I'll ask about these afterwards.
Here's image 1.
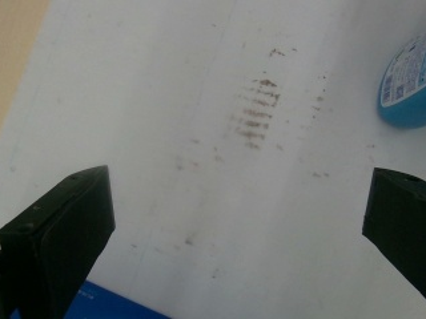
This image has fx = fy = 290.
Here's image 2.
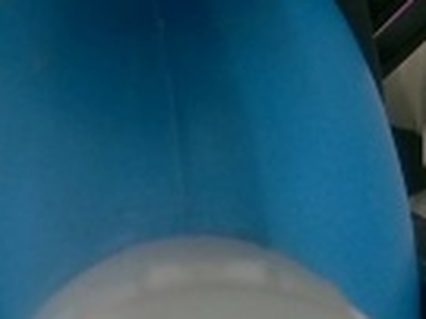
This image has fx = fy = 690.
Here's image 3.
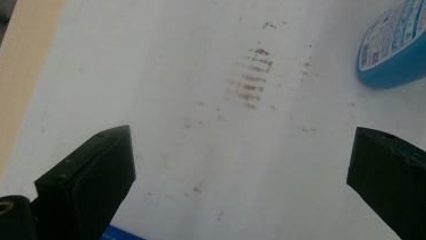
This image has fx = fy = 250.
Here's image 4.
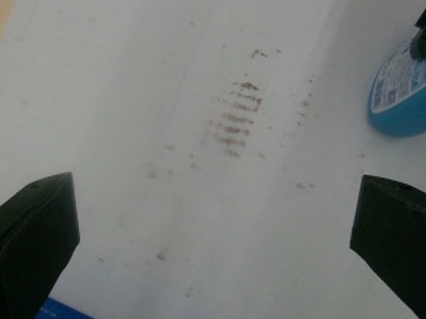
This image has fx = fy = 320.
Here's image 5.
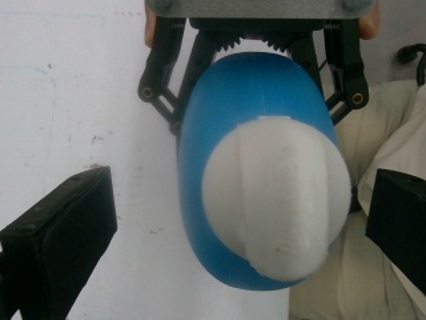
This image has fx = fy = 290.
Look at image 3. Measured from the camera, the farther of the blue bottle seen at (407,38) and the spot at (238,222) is the spot at (238,222).
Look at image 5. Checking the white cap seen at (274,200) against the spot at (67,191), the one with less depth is the white cap seen at (274,200).
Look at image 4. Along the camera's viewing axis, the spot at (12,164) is 11.5 in out.
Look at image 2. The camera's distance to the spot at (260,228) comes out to 2.8 in.
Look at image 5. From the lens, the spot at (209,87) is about 3.7 in away.
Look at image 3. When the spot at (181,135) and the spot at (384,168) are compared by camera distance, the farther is the spot at (181,135).
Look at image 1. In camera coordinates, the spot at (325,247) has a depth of 10.8 in.
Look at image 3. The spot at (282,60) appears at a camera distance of 11.1 in.
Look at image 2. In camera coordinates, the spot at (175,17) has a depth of 2.9 in.
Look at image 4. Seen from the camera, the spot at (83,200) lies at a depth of 11.3 in.
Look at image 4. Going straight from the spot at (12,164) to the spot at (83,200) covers 3.2 in.
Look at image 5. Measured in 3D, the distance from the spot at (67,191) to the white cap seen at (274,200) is 2.7 in.
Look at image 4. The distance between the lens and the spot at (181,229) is 11.2 in.
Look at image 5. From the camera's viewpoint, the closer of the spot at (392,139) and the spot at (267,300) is the spot at (267,300).
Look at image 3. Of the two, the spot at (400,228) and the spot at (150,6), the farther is the spot at (150,6).
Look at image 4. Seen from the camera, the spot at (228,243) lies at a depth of 11.2 in.
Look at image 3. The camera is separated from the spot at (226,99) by 11.3 in.
